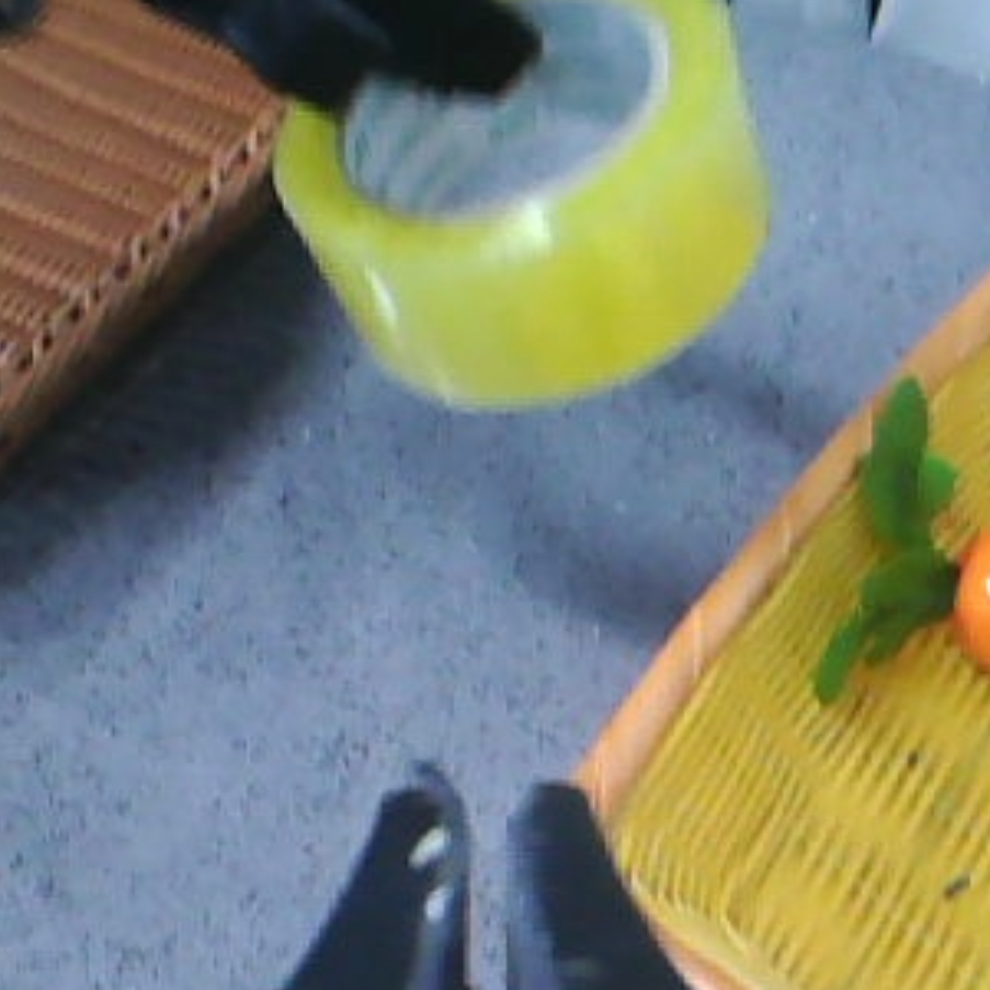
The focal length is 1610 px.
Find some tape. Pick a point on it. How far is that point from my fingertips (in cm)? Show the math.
Where the fingertips would meet: pixel (476, 903), depth ≈ 11.7 cm
Tape: pixel (531, 245), depth ≈ 32.0 cm
Forward = object depth − fingertip depth = 32.0 − 11.7 = 20.3 cm
Right of the fingertips ≈ 1.2 cm
Down from the fingertips ≈ -7.6 cm
Straight-line distance = √(forward² + right² + down²) = √(20.3² + 1.2² + (-7.6)²) = 21.7 cm
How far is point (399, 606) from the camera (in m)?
0.499
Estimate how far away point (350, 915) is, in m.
0.097
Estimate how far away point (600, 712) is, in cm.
47.4
